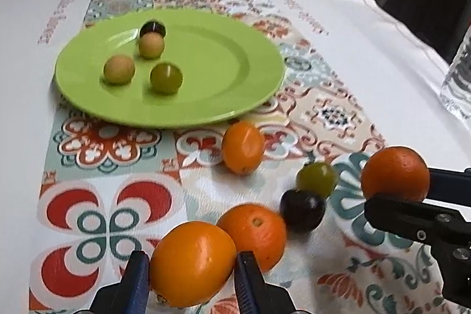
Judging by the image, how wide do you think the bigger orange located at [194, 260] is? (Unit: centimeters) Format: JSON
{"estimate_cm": 3.4}
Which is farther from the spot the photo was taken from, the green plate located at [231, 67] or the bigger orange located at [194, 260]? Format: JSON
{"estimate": "green plate"}
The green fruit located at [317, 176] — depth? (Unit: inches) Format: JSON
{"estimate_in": 7.6}
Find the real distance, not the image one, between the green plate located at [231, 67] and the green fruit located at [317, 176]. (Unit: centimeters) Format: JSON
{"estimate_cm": 15.6}
